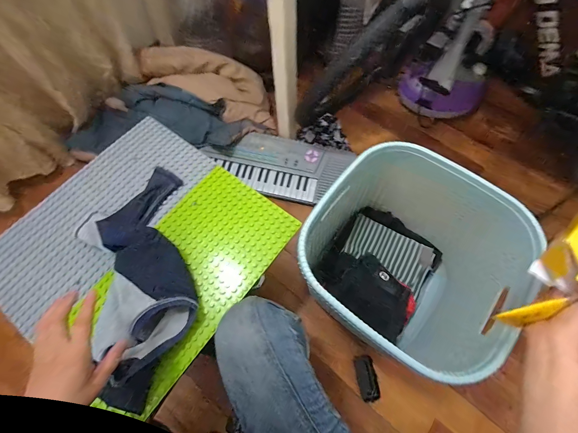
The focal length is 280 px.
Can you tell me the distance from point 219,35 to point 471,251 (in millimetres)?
1110

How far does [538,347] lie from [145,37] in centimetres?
136.3

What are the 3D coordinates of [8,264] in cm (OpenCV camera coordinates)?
(-56.5, 9.8, 56.5)

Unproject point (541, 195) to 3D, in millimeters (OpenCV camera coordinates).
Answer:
(851, -70, 947)

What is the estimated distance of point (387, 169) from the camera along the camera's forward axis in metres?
0.79

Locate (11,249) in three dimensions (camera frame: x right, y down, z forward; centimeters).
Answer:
(-56.9, 6.9, 57.6)

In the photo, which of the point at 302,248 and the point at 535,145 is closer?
the point at 302,248

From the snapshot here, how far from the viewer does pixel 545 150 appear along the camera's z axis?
90.9cm

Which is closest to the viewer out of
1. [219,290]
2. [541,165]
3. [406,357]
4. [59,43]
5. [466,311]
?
[406,357]

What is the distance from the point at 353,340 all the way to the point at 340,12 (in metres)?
1.11

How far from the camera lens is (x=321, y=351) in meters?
0.79

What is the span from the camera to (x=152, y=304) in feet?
1.62

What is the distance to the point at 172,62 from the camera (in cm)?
99.5

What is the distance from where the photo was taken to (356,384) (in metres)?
0.76

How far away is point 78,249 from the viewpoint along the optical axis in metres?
0.58

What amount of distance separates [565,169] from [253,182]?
98.4 centimetres

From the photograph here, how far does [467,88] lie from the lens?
3.207 ft

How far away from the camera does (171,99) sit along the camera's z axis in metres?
0.98

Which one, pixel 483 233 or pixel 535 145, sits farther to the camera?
pixel 535 145

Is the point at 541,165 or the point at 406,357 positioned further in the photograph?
the point at 541,165

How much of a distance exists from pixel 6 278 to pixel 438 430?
103.5 centimetres

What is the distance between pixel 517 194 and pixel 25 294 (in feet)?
4.69

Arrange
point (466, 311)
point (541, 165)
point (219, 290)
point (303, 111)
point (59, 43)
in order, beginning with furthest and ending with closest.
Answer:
point (303, 111), point (541, 165), point (59, 43), point (466, 311), point (219, 290)
